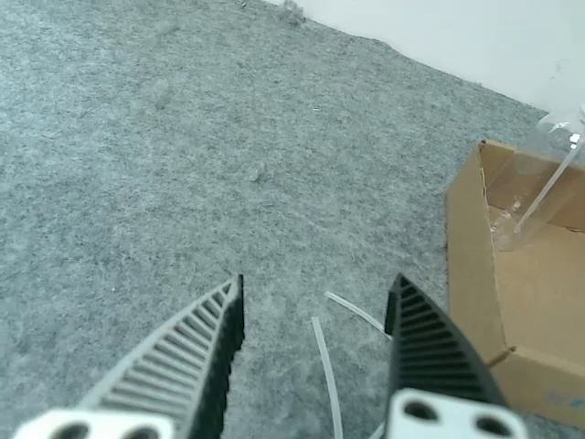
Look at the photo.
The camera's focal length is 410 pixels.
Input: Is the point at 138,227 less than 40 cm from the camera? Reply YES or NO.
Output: YES
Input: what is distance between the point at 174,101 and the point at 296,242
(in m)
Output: 0.159 m
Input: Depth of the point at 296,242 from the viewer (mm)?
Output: 256 mm
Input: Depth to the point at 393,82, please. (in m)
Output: 0.411 m
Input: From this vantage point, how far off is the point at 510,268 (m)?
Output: 0.289 m
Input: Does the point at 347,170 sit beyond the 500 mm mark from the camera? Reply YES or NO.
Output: NO
